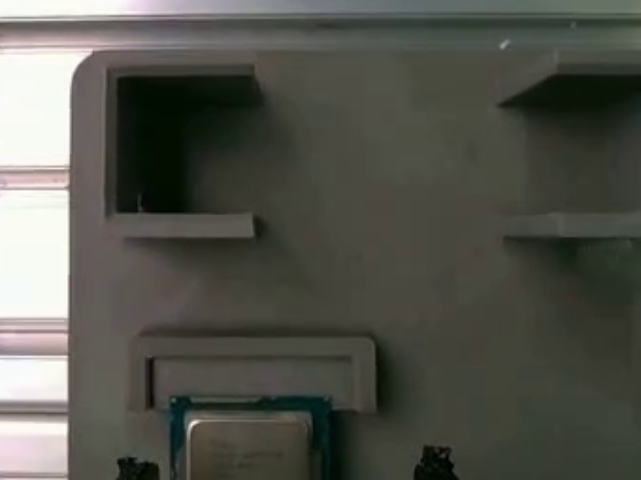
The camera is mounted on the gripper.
Along the camera's viewing axis, the point at <460, 262> is 0.192 m out.
The 3D distance between the point at <249, 104> and the point at <577, 10> comes to 0.091 m.
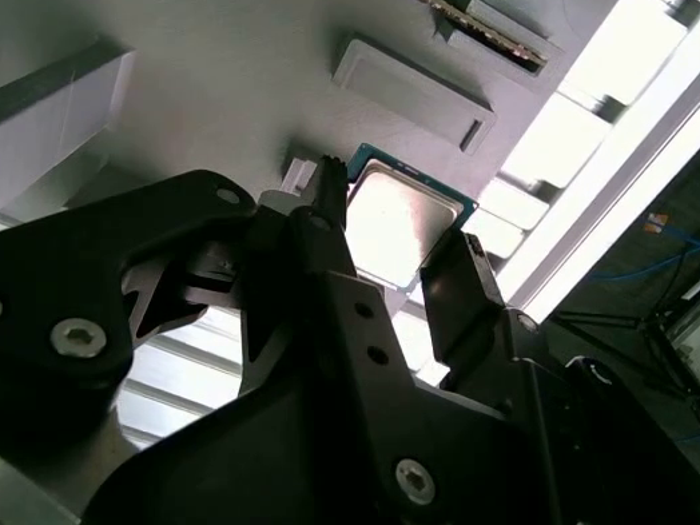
Along the camera's viewing axis, the point at <400, 506> is 0.059 m out.
The 3D distance between the point at <433, 215> and the point at <120, 263> comes to 0.091 m.
